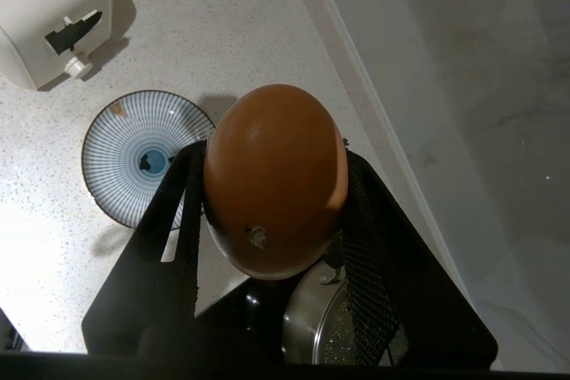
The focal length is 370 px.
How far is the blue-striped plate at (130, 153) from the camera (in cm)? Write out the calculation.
Real span: about 16.1 cm
Edges: (94, 199), (177, 95)
Span in the image = sqrt((177 - 94)^2 + (199 - 95)^2) = 133 px
Distance = focal length * real span / span in the image = 370 * 16.1 / 133 = 44.8 cm
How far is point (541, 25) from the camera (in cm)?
37.5
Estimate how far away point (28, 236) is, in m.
0.42
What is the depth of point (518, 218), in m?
0.49
